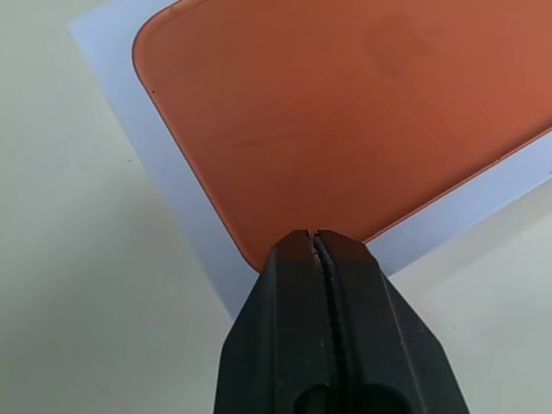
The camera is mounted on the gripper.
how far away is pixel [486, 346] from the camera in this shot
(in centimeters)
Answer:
approx. 11.9 centimeters
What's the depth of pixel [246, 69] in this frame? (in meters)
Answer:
approx. 0.113 meters
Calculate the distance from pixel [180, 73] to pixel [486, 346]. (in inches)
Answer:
approx. 4.1 inches
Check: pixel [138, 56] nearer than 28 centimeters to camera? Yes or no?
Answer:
yes
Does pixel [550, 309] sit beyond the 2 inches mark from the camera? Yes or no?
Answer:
yes
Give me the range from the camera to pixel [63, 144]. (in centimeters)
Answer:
approx. 13.4 centimeters
